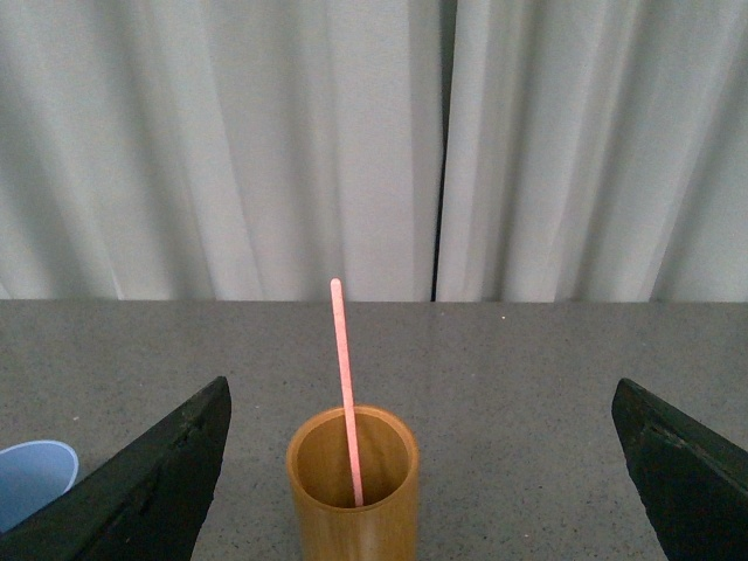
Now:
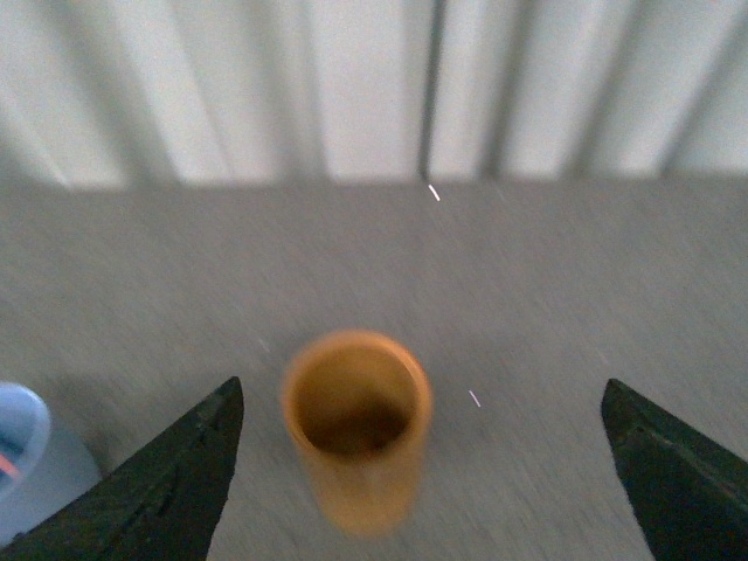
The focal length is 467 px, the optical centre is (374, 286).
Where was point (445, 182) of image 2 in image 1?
[452, 303]
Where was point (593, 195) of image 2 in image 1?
[590, 319]
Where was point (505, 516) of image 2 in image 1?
out of view
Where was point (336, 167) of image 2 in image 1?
[355, 290]
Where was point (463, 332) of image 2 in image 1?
[464, 434]
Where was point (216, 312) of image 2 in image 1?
[235, 407]
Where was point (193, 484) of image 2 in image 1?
on the gripper
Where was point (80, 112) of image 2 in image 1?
[145, 238]
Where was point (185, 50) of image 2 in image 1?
[237, 191]
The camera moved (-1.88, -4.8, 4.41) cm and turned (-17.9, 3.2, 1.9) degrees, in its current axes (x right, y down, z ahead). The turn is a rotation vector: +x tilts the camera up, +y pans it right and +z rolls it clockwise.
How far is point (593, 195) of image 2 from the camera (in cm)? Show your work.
Match in image 1: (590, 319)
Lens distortion: small
Without the rotation = (590, 319) rotated by (17.9, -3.2, -1.9) degrees = (563, 165)
Parallax in x = 563 - 593 = -30 px
Pixels from centre = 563 - 374 = 189 px
Depth = (focal length * move right - pixels from centre * move ahead) / parallax = (467 * (-1.88) - 189 * 4.41) / (-30) = (-877.96 - 833.49) / (-30) = -1711.45 / (-30) = 57.0 cm
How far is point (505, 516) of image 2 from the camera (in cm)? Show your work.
Match in image 1: out of view, so can't triangulate
Estimated depth ~ 32.7 cm
